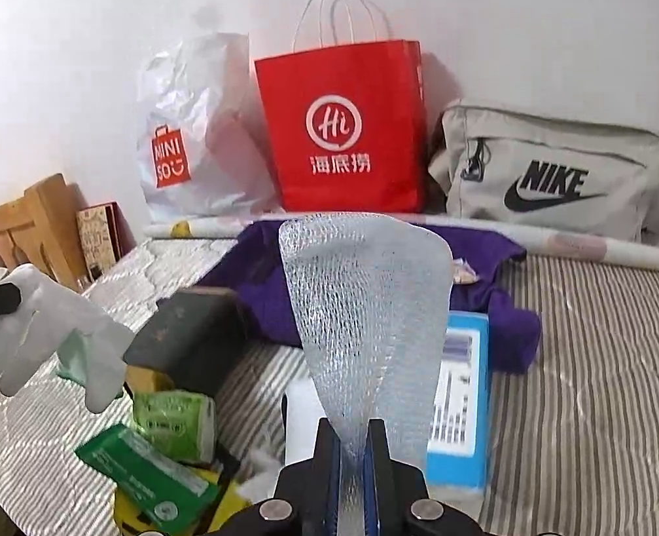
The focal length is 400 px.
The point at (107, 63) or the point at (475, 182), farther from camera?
the point at (107, 63)
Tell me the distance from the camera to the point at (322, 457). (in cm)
9.1 centimeters
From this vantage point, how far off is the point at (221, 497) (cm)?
24.1 centimeters
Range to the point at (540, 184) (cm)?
47.3 centimeters
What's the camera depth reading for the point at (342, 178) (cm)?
61.4 centimeters
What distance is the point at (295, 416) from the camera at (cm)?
25.3 centimeters
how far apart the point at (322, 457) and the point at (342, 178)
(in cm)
55.6 centimeters
